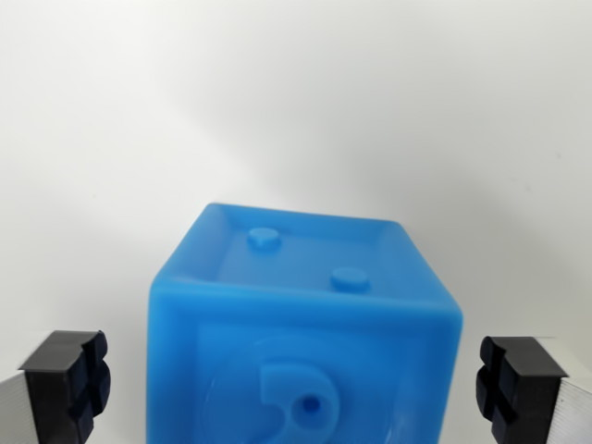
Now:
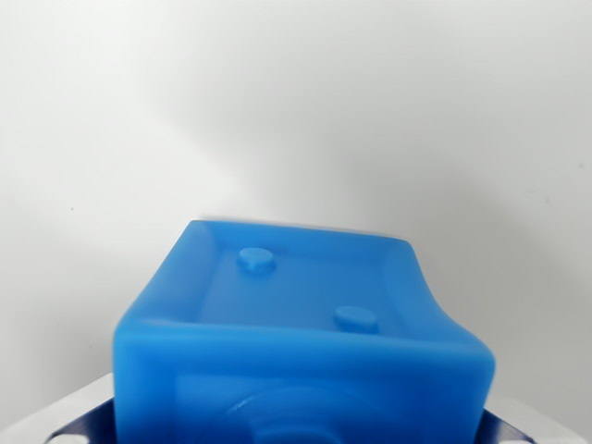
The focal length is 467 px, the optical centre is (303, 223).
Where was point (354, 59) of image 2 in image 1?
[356, 58]
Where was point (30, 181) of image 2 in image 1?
[56, 170]
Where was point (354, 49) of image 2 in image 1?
[356, 49]
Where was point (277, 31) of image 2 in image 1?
[285, 33]
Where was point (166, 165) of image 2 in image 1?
[182, 155]
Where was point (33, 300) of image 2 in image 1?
[57, 280]
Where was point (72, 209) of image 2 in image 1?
[95, 196]
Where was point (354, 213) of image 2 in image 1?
[355, 201]
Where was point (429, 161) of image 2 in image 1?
[425, 153]
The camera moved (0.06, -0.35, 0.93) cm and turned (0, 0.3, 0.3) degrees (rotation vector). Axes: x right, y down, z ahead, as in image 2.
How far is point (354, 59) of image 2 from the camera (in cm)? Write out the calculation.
In image 1: (356, 58)
Lens distortion: small
Without the rotation = (356, 58) rotated by (0, -0.3, -0.3) degrees = (353, 58)
Disparity in x = 353 − 354 = -1 px, too small to triangulate
Depth ≈ 10.5 cm
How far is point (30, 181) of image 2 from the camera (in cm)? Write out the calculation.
In image 1: (56, 170)
Lens distortion: small
Without the rotation = (56, 170) rotated by (0, -0.3, -0.3) degrees = (53, 171)
Disparity in x = 53 − 30 = 23 px
Pixels from centre = 53 − 303 = -250 px
Depth = (focal length × move right − pixels from centre × move ahead) / disparity = (467 × 0.06 − (-250) × 0.93) / 23 = (28.02 − (-232.5)) / 23 = 260.52 / 23 = 11.3 cm
